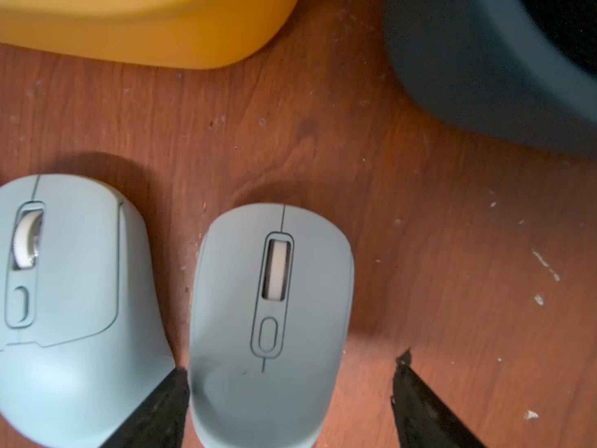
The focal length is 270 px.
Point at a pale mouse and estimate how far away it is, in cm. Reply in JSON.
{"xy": [275, 274], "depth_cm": 9.5}
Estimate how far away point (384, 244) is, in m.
0.119
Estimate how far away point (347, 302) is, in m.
0.101
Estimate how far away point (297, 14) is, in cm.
10.5
